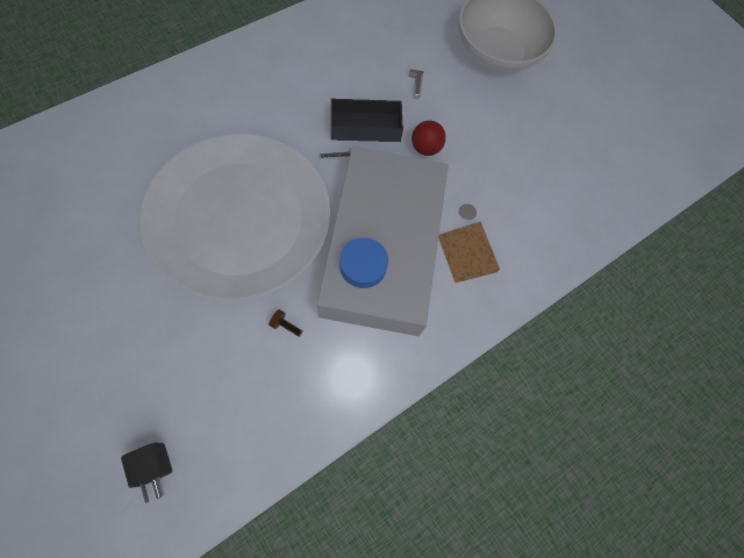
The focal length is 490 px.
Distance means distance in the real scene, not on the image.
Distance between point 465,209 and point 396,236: 10.9 centimeters
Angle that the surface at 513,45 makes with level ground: 0 degrees
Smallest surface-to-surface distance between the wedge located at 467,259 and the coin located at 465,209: 0.8 centimeters
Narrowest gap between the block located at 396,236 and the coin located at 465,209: 2.5 centimeters
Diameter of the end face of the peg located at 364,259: 4.6 centimeters
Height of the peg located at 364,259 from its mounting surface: 1.6 centimeters
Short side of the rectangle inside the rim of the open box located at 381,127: 3.7 centimeters
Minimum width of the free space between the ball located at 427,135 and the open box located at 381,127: 1.1 centimeters
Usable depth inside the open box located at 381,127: 2.1 centimeters
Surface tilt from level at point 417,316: 1 degree
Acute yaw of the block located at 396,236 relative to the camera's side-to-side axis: 80 degrees
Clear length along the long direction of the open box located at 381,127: 7.9 centimeters
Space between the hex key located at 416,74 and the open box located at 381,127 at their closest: 2.9 centimeters
